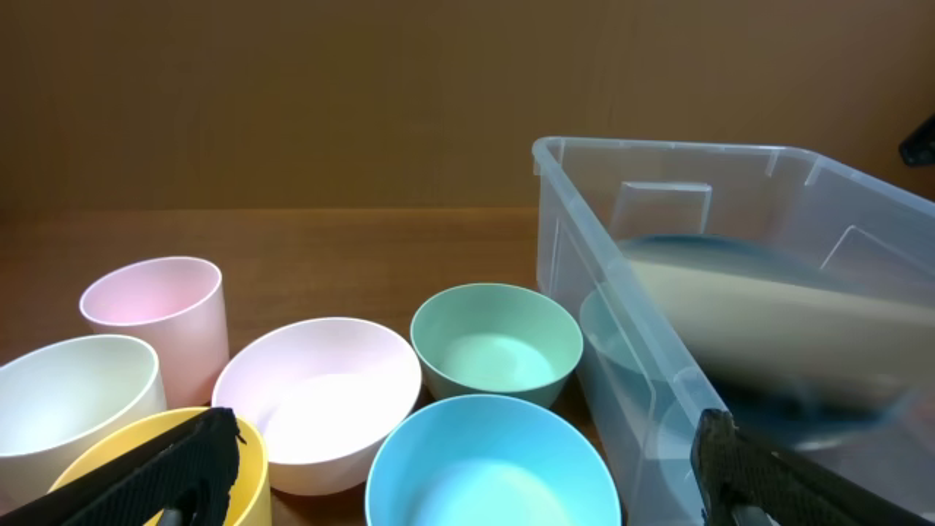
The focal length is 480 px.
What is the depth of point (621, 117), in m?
0.595
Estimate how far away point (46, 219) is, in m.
0.537
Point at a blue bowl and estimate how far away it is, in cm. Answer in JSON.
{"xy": [485, 462], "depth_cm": 27.8}
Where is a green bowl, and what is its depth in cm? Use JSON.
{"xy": [498, 344], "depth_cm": 38.2}
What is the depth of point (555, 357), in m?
0.350
